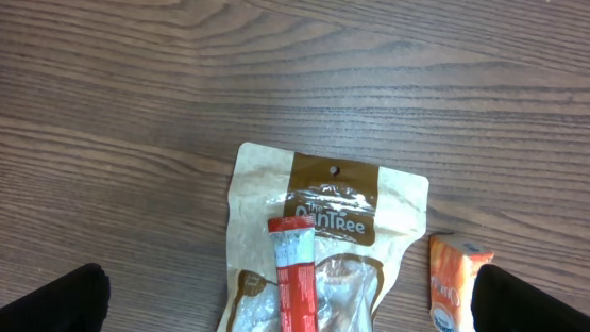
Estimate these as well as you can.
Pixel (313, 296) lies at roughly 10.1 inches from the camera.
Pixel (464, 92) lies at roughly 11.1 inches from the camera.
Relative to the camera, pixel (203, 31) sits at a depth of 10.6 inches.
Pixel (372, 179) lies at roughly 10.8 inches from the camera.
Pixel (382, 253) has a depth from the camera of 10.3 inches.
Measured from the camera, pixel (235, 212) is 10.4 inches away.
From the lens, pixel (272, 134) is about 10.9 inches away.
